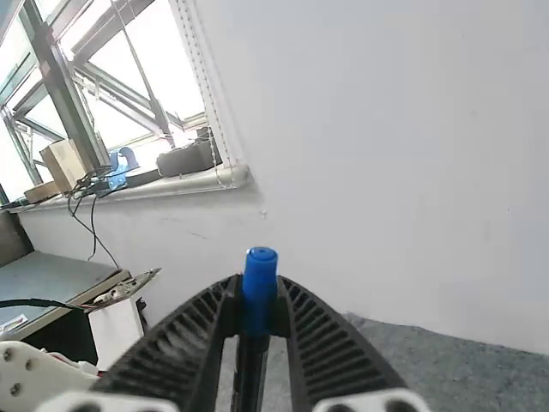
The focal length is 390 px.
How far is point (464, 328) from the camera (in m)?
0.55
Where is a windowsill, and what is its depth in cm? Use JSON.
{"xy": [176, 183], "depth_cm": 87.5}
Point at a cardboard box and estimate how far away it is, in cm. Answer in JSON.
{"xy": [63, 163], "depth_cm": 141.8}
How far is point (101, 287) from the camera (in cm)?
122.7
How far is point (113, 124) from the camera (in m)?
1.28
